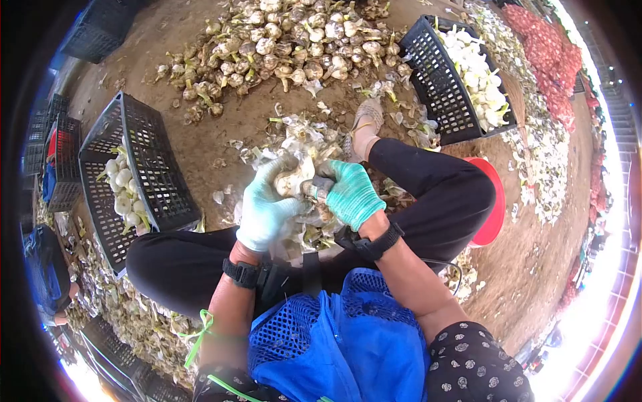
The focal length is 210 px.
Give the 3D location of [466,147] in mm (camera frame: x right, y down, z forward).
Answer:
(588, -235, 746)

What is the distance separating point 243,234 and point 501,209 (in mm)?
711

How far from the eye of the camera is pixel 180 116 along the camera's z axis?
0.502 m

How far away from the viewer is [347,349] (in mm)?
147

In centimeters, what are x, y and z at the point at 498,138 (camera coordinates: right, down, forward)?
(89.1, -33.4, 79.7)

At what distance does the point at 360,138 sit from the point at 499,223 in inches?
20.28

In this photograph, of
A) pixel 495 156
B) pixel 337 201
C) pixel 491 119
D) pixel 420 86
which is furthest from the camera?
pixel 495 156

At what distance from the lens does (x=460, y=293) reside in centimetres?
76.2

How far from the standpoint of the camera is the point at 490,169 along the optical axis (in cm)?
49.6

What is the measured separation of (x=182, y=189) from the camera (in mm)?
507

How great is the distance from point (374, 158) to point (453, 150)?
45.7cm

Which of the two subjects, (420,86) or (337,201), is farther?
(420,86)

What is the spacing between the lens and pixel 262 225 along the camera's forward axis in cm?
24.7

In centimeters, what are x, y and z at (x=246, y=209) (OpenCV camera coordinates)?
(-11.3, 1.2, 25.2)

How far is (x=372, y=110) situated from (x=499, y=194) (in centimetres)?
49.5

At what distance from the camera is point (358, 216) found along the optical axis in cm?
23.9

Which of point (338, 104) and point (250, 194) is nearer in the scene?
point (250, 194)

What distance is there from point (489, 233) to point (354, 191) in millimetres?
515

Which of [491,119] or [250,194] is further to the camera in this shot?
[491,119]

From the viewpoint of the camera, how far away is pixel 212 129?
0.533 meters

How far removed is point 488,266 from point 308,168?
115.9 centimetres

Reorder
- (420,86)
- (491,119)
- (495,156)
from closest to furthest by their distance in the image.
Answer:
(491,119) < (420,86) < (495,156)

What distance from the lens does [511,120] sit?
0.509 m
